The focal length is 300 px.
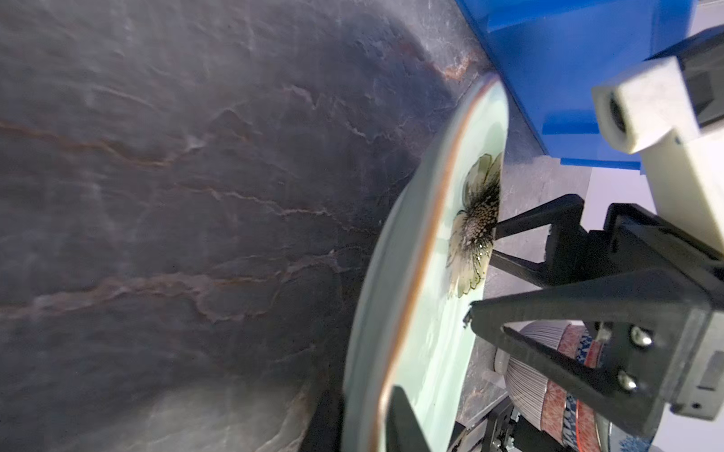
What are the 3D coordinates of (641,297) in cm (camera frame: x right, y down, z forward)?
(10.6, 2.6, 11.6)

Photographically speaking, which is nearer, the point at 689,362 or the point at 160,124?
the point at 160,124

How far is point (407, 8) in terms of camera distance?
0.15 metres

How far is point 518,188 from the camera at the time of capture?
1.021ft

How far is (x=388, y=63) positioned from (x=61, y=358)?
15.3 centimetres

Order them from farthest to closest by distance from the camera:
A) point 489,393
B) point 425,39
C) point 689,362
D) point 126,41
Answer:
point 489,393 > point 425,39 > point 689,362 > point 126,41

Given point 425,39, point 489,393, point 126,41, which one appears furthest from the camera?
point 489,393

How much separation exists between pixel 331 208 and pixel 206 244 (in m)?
0.05

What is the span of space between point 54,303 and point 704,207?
0.23 metres

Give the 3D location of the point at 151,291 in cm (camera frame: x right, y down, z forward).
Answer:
(-6.2, 1.8, 8.8)

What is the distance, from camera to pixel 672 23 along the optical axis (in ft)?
0.46

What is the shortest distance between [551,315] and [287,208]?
0.12 m

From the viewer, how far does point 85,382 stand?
0.263ft

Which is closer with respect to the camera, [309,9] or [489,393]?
[309,9]

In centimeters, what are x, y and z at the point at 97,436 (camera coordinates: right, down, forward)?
(-7.5, 5.6, 8.4)

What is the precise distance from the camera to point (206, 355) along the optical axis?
103mm

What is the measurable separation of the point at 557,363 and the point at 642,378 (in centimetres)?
2.9

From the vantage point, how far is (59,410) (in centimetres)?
7.7

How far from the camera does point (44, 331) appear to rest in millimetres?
73

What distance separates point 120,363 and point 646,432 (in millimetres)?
194

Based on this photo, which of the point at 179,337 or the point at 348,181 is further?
the point at 348,181

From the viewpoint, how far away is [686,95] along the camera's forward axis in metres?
0.12

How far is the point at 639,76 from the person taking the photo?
0.13 meters
